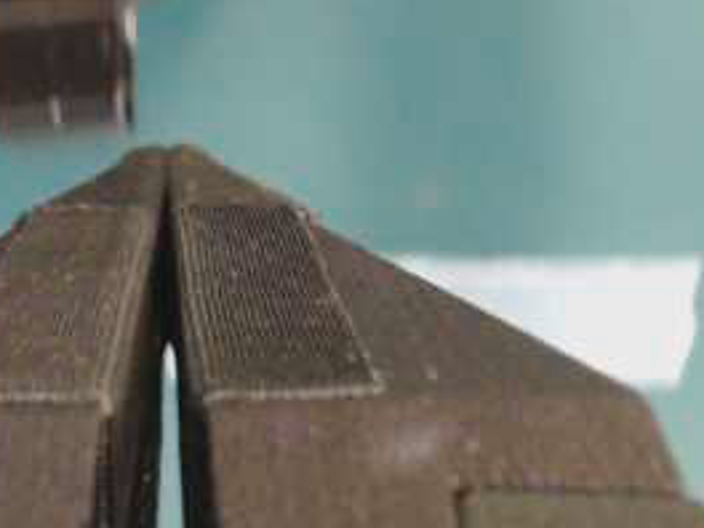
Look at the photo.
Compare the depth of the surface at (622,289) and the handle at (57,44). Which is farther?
the surface at (622,289)
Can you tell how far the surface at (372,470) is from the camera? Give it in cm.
8.1 centimetres
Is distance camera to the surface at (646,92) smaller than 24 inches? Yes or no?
yes
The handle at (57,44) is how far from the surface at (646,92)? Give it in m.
0.105 metres
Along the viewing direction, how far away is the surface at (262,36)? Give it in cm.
25.8 centimetres
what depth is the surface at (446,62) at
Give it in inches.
10.2 inches
